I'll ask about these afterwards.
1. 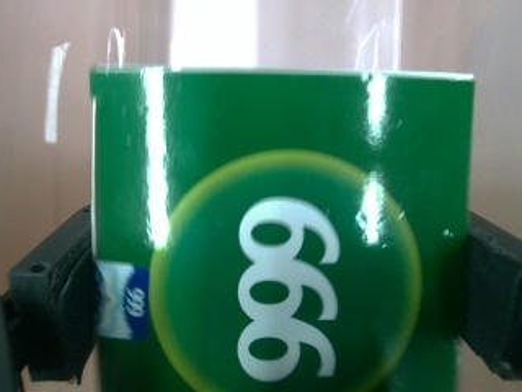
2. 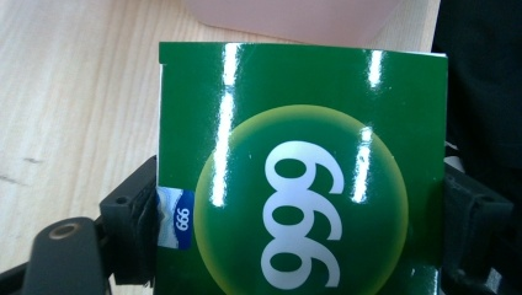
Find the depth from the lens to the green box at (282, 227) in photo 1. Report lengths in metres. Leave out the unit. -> 0.071
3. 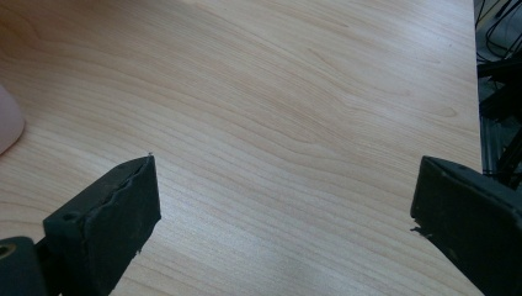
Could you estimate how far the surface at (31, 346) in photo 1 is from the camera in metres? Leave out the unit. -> 0.063
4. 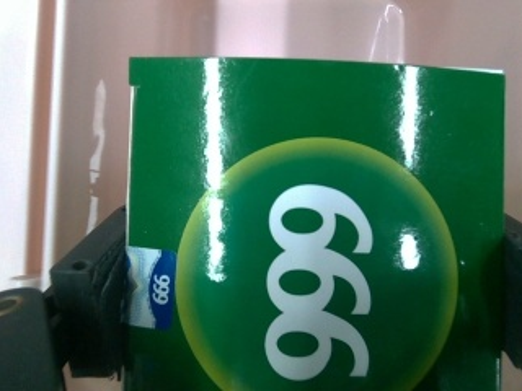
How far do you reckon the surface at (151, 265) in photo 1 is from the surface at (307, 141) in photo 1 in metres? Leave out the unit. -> 0.040
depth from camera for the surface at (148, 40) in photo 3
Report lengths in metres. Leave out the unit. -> 0.214
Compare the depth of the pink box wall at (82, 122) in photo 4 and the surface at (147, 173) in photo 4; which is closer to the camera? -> surface at (147, 173) in photo 4
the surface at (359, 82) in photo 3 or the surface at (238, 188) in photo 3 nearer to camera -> surface at (238, 188) in photo 3
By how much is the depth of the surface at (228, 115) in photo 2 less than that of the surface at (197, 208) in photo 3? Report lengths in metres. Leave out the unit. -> 0.082
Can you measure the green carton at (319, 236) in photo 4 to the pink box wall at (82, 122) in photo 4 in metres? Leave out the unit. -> 0.227
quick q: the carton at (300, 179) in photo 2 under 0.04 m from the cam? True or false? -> false
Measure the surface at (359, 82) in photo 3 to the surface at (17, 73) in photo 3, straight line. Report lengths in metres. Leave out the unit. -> 0.255
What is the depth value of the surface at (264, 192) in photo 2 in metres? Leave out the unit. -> 0.071
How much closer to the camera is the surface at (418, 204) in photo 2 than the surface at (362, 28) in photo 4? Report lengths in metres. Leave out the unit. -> 0.162
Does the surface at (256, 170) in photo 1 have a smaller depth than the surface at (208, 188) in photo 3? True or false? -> true
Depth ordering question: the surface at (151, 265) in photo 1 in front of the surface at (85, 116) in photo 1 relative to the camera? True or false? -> true
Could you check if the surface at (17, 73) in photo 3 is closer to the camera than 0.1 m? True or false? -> false
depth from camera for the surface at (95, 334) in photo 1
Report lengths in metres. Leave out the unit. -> 0.073
